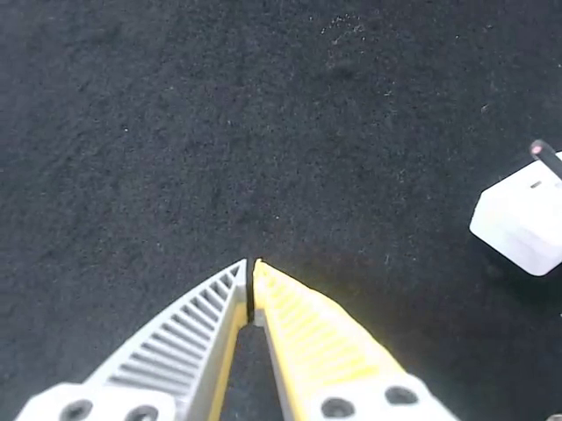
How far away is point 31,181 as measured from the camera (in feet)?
0.551

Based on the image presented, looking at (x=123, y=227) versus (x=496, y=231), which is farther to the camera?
(x=123, y=227)

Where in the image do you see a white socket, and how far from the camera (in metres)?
(521, 221), 0.132 metres

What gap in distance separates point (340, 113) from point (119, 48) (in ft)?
0.349

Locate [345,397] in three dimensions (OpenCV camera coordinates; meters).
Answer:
(0.013, 0.035, 0.072)

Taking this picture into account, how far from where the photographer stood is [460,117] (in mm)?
173

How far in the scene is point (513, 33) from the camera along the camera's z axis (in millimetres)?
185

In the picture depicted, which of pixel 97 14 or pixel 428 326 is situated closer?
pixel 428 326

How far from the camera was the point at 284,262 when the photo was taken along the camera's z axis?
15.6 cm

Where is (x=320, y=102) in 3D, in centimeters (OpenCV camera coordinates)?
(2.1, -4.6, 17.6)

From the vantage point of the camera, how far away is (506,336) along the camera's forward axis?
14.7cm

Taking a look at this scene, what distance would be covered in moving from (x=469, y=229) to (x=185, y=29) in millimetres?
153

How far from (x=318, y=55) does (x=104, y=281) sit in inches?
5.26

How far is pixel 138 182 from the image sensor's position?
0.167m

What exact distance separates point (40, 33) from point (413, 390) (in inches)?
8.38

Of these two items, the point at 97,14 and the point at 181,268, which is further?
the point at 97,14

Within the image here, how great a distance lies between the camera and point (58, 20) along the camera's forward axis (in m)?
0.192

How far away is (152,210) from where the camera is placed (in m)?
0.163
